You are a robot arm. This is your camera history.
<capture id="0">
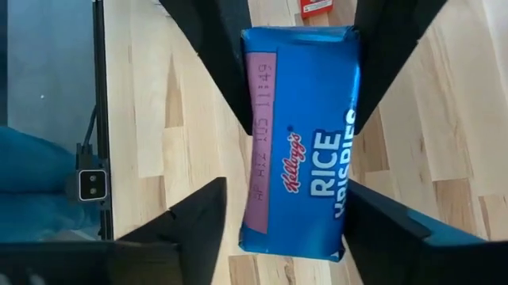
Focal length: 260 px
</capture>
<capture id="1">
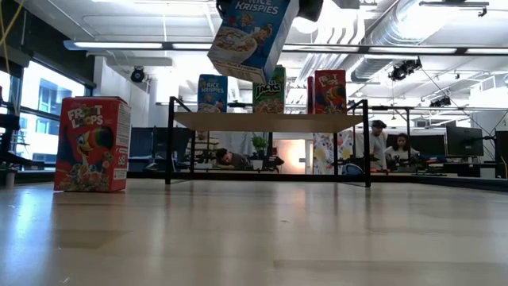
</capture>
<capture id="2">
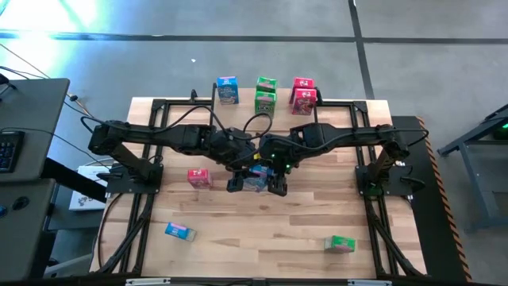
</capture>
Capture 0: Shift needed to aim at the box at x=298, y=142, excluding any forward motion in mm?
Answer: right: 1 millimeter, up: 29 millimeters
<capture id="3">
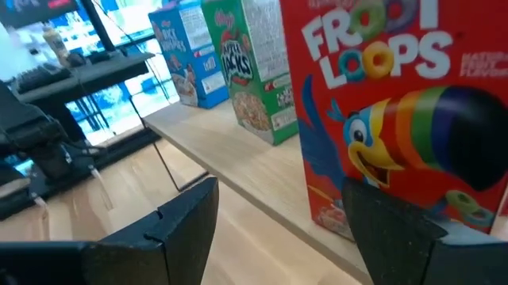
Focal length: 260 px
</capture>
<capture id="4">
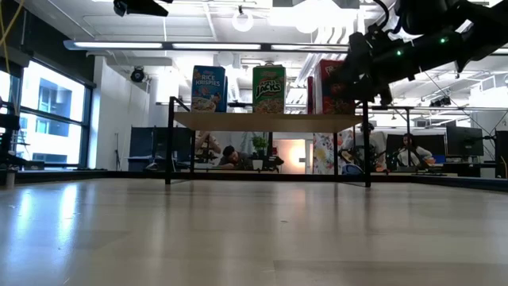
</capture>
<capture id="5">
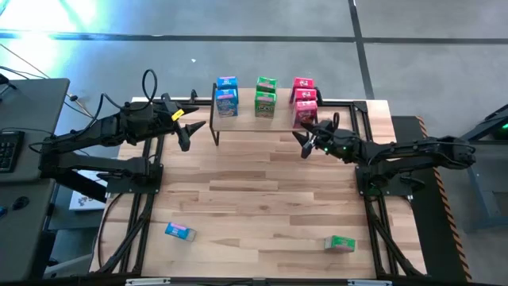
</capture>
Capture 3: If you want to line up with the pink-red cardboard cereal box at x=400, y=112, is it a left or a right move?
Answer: right
